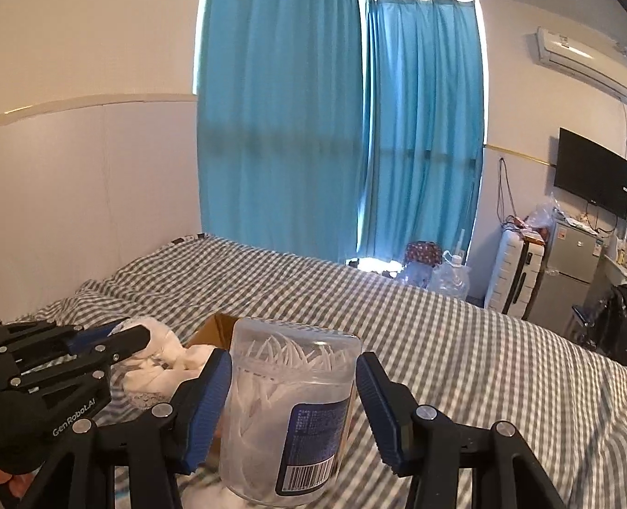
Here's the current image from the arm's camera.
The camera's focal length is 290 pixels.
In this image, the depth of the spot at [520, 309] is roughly 1.41 m.
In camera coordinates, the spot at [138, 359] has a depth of 0.15 m.
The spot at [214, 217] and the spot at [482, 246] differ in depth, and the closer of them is the spot at [214, 217].
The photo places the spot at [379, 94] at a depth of 1.96 m.
